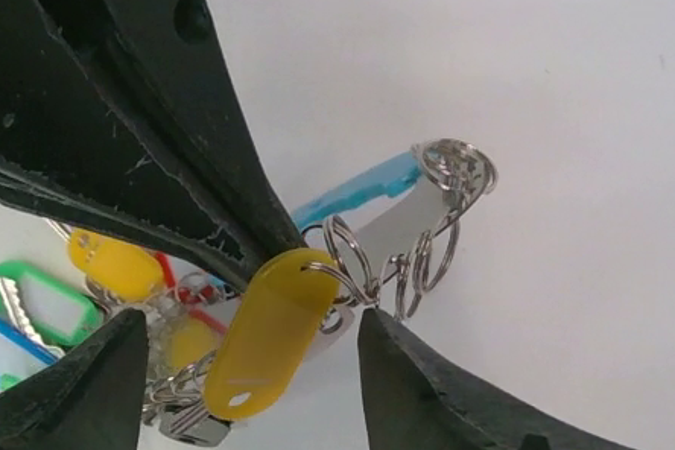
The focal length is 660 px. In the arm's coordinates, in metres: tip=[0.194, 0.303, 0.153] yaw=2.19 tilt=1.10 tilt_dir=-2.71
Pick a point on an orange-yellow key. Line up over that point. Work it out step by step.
Orange-yellow key: at (292, 294)
Going straight down, the gripper lands at: (134, 342)
Error right in the image: about 0.006 m
Error up in the image: about 0.005 m
Image right, in the arm's axes = (cos(yaw), sin(yaw)) = (cos(2.19), sin(2.19)) = (-0.580, 0.814)
Image up, in the arm's axes = (-sin(yaw), cos(yaw)) = (-0.814, -0.580)
Move = error right * image right + error up * image up = 0.006 * (-0.580, 0.814) + 0.005 * (-0.814, -0.580) = (-0.008, 0.002) m
Goal = tip + move = (0.194, 0.303) + (-0.008, 0.002) = (0.186, 0.305) m
Distance to move = sqrt((-0.008)^2 + 0.002^2) = 0.008 m
Lined up before moving (within 0.02 m)? 0.008 < 0.02, so yes
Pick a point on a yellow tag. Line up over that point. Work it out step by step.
Yellow tag: at (113, 260)
Going straight down, the gripper lands at: (134, 342)
Error right in the image: about -0.012 m
Error up in the image: about 0.033 m
Image right, in the arm's axes = (cos(yaw), sin(yaw)) = (cos(2.19), sin(2.19)) = (-0.580, 0.814)
Image up, in the arm's axes = (-sin(yaw), cos(yaw)) = (-0.814, -0.580)
Move = error right * image right + error up * image up = -0.012 * (-0.580, 0.814) + 0.033 * (-0.814, -0.580) = (-0.020, -0.029) m
Goal = tip + move = (0.194, 0.303) + (-0.020, -0.029) = (0.174, 0.274) m
Distance to move = sqrt((-0.020)^2 + (-0.029)^2) = 0.035 m
Lined up before moving (within 0.02 m)? 0.035 >= 0.02, so no
